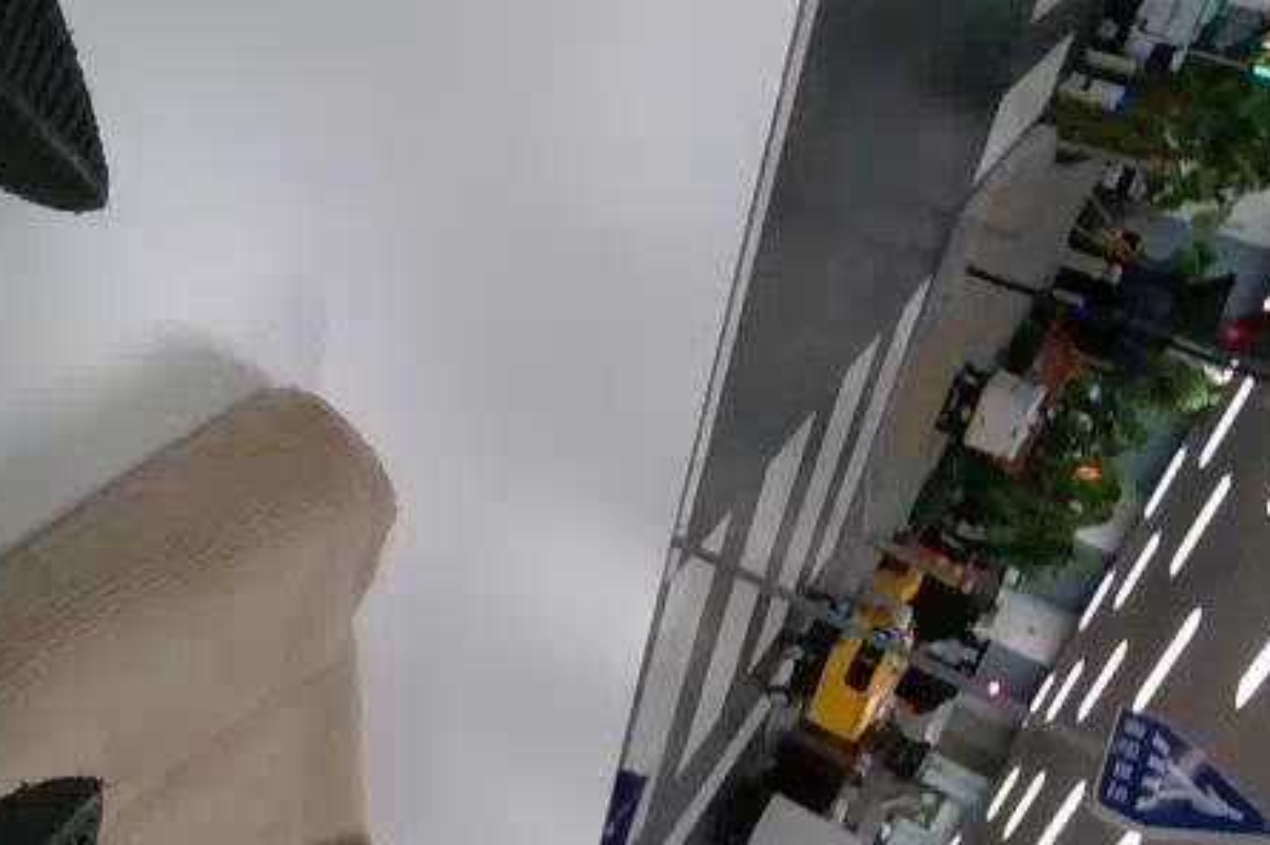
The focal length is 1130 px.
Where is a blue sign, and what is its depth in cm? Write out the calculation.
Pixel: (1165, 789)
Endpoints: (1103, 761), (1268, 817)
Size in pixels = sqrt((1268 - 1103)^2 + (817 - 761)^2) = 174 px
Physical size ≈ 51.2 cm
Depth = focal length * physical size / size in pixels = 1130 * 51.2 / 174 = 332.5 cm
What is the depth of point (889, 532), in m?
9.140
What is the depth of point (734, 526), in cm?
483.4
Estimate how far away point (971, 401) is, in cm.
896.3
